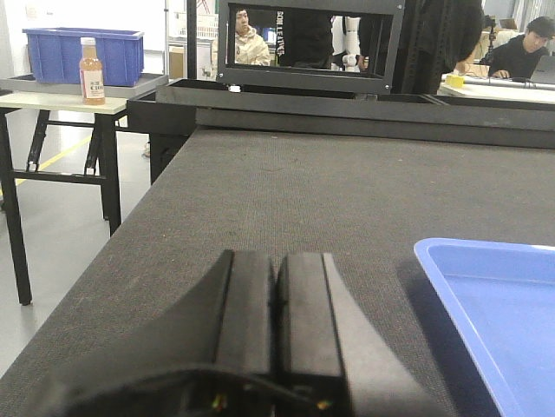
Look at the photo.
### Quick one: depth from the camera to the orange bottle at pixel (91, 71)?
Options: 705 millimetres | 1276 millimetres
1276 millimetres

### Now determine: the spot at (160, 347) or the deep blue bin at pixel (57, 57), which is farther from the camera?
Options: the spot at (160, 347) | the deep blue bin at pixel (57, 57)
the deep blue bin at pixel (57, 57)

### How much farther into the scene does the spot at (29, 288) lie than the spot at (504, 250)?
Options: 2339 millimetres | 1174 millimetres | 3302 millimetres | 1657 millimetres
1174 millimetres

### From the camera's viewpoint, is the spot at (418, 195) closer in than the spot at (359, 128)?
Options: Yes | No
Yes

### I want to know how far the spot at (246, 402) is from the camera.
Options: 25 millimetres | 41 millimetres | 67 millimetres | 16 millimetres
67 millimetres

